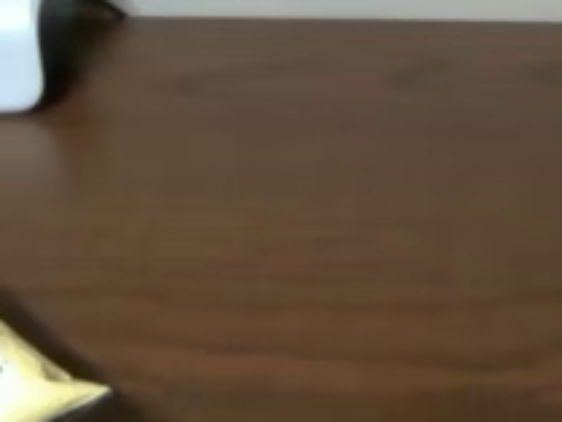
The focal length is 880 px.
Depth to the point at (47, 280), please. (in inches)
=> About 15.4 inches from the camera.
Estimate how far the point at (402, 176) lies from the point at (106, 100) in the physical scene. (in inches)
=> About 7.5 inches, straight-line.
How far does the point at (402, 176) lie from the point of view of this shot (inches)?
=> 17.4 inches or so.
